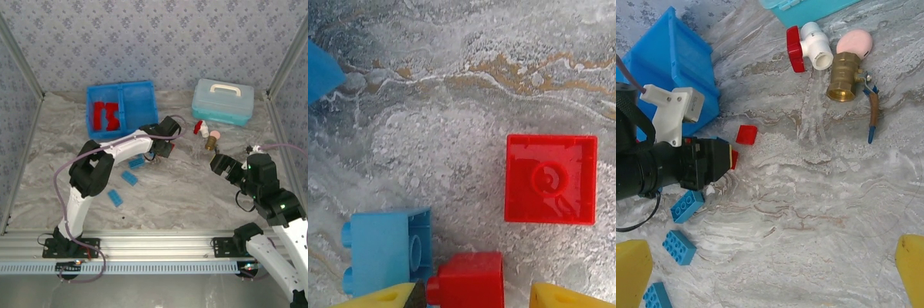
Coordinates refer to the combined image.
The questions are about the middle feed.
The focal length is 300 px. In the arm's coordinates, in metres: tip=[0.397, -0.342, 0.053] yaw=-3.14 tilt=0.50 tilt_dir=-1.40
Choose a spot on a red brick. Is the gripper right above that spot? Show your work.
Red brick: pixel (468, 305)
Spot straight below the gripper: (475, 299)
Offset right in the image: about -0.002 m
Offset up in the image: about -0.001 m
Image right, in the arm's axes = (cos(yaw), sin(yaw)) = (cos(-3.14), sin(-3.14)) = (-1.000, -0.002)
Image up, in the arm's axes = (-sin(yaw), cos(yaw)) = (0.002, -1.000)
Move = offset right * image right + offset up * image up = -0.002 * (-1.000, -0.002) + (-0.001) * (0.002, -1.000) = (0.002, 0.001) m
Goal = tip + move = (0.397, -0.342) + (0.002, 0.001) = (0.399, -0.341) m
Length of the move = sqrt(0.002^2 + 0.001^2) = 0.002 m
Lined up (within 0.02 m)? 0.002 < 0.02, so yes
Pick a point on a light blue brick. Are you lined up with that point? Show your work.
Light blue brick: pixel (384, 251)
Spot straight below the gripper: (475, 299)
Offset right in the image: about -0.028 m
Offset up in the image: about 0.015 m
Image right, in the arm's axes = (cos(yaw), sin(yaw)) = (cos(-3.14), sin(-3.14)) = (-1.000, -0.002)
Image up, in the arm's axes = (-sin(yaw), cos(yaw)) = (0.002, -1.000)
Move = offset right * image right + offset up * image up = -0.028 * (-1.000, -0.002) + 0.015 * (0.002, -1.000) = (0.028, -0.015) m
Goal = tip + move = (0.397, -0.342) + (0.028, -0.015) = (0.425, -0.357) m
Length of the move = sqrt(0.028^2 + (-0.015)^2) = 0.032 m
Lined up (within 0.02 m)? 0.032 >= 0.02, so no
